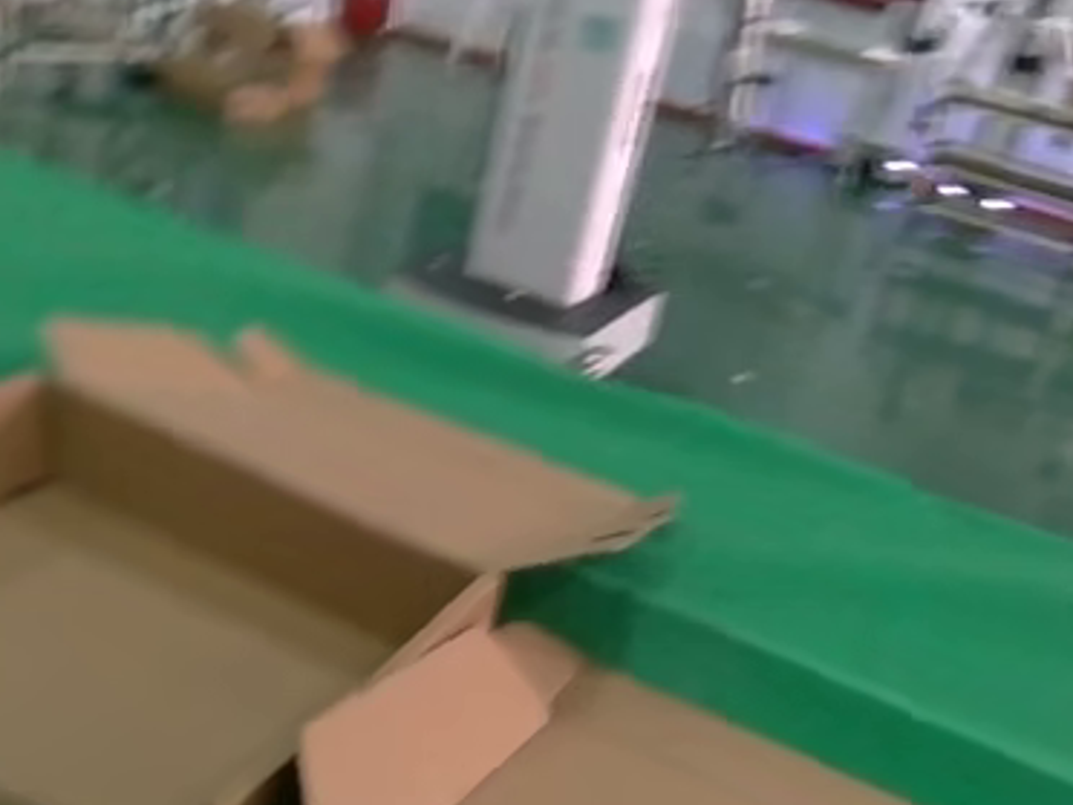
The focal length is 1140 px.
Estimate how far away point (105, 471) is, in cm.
52.1
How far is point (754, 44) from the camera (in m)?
5.382
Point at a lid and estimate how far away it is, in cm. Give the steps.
Position in the image: (448, 491)
Edge pixels: (55, 325), (608, 551)
Apparent span = sqrt((608 - 55)^2 + (551 - 325)^2) = 597 px
Physical span: about 30.3 cm
Depth = focal length * physical span / apparent span = 1140 * 30.3 / 597 = 57.9 cm
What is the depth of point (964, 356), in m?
3.734
